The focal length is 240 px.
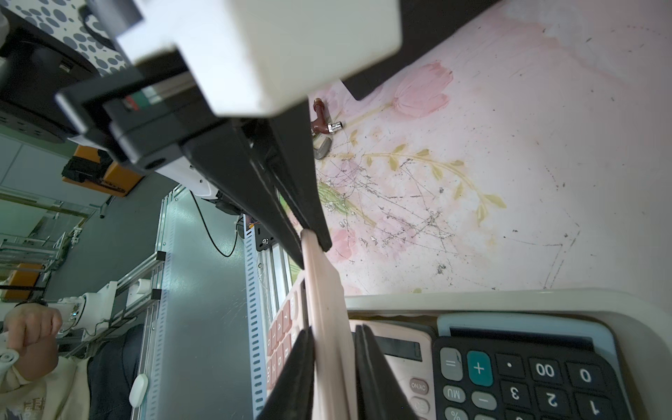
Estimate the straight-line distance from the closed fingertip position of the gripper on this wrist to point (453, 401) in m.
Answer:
0.178

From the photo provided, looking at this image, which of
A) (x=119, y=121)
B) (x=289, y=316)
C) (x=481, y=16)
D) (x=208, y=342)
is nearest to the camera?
(x=119, y=121)

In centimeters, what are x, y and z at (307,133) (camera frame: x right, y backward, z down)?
(-1.2, -11.2, -3.2)

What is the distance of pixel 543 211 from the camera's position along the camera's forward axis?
0.939 ft

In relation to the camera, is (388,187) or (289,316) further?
(388,187)

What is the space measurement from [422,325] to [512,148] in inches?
10.24

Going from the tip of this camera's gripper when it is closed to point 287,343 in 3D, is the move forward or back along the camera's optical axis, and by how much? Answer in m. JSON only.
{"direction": "forward", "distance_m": 0.047}

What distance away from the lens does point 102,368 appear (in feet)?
2.528

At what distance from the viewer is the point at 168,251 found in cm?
80.3

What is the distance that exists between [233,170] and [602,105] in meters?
0.427

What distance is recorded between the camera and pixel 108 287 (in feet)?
2.872

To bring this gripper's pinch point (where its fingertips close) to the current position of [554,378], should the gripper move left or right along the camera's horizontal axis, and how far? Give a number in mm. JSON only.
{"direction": "right", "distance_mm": 161}

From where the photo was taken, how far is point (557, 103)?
31.2 cm

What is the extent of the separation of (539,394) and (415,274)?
18.0 cm

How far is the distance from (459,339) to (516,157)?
9.65 inches

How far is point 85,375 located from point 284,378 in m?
1.201

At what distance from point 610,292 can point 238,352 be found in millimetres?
553

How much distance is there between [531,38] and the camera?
355 mm

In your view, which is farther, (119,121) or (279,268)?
(279,268)

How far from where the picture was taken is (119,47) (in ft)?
0.319

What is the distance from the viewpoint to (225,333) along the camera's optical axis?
0.527m

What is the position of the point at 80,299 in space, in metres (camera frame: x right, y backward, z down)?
(-0.865, -0.806, 0.301)

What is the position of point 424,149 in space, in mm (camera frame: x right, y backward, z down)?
(156, -399, -88)

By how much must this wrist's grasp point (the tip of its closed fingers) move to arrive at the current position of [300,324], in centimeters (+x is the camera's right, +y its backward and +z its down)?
(-1.9, -4.1, 1.4)

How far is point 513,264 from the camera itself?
28.8 centimetres

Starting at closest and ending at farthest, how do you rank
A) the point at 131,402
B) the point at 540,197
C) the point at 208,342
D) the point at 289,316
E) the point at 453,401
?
the point at 289,316 < the point at 453,401 < the point at 540,197 < the point at 208,342 < the point at 131,402

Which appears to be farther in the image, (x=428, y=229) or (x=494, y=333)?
(x=428, y=229)
